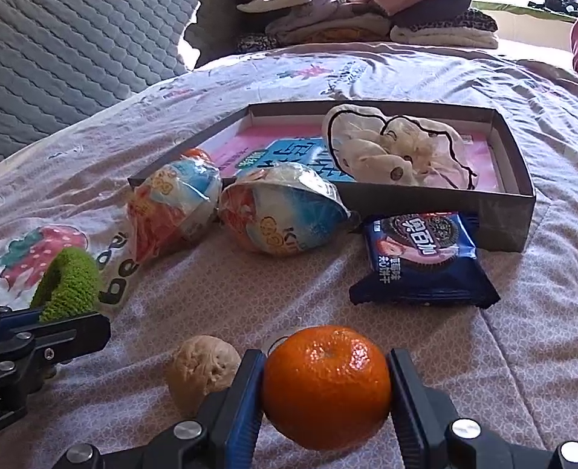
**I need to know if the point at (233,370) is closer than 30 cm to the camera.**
yes

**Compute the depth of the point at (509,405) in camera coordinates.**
11.5 cm

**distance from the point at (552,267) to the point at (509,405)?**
10.0 cm

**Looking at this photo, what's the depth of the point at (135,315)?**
19.7 cm

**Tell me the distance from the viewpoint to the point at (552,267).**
17.3 cm

